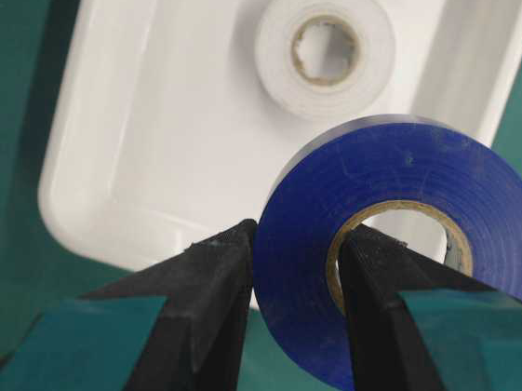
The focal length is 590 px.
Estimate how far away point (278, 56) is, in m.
0.327
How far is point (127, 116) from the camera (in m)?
0.351
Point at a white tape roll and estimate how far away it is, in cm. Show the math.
Location: (326, 46)
Edge pixels: (256, 57), (394, 57)
Size in pixels = 394 - 256 = 138 px
Physical size ≈ 7.6 cm
Depth = focal length × physical size / size in pixels = 590 × 7.6 / 138 = 32.5 cm
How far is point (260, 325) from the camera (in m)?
0.370
